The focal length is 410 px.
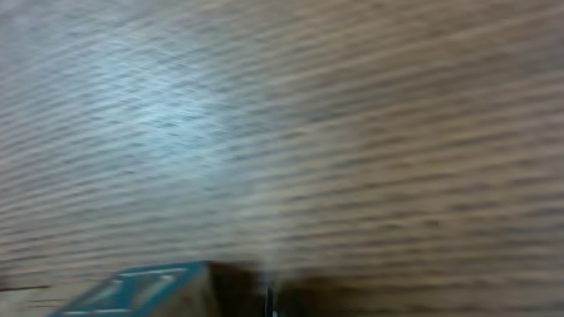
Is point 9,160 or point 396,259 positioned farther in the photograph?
point 9,160

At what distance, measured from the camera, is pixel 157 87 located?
0.334 ft

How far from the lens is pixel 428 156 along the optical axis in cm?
8.4

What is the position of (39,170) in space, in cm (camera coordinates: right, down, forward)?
(-7.2, 0.4, 12.0)

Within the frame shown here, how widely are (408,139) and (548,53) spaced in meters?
0.029

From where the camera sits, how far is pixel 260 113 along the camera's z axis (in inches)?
3.71

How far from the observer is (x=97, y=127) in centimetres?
11.0

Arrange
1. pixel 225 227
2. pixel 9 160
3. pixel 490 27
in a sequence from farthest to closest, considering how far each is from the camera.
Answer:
pixel 9 160 → pixel 225 227 → pixel 490 27

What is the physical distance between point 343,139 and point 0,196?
0.111 m

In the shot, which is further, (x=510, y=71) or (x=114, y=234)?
(x=114, y=234)

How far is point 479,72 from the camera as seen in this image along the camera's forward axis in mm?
79

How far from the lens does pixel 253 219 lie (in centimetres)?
9.9

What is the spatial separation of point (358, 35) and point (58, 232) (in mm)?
103

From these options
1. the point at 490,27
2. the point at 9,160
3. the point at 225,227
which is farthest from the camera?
the point at 9,160

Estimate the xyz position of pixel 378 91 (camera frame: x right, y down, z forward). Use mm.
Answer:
(20, -14, 85)

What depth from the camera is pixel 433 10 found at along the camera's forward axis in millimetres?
79

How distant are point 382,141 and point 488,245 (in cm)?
3.0

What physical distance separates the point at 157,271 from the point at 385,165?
0.065 metres

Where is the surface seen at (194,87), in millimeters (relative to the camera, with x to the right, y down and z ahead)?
(-21, -17, 99)

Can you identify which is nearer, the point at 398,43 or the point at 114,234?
the point at 398,43

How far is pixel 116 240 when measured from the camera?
114mm

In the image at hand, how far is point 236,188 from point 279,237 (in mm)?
16

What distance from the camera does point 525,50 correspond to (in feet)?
0.248
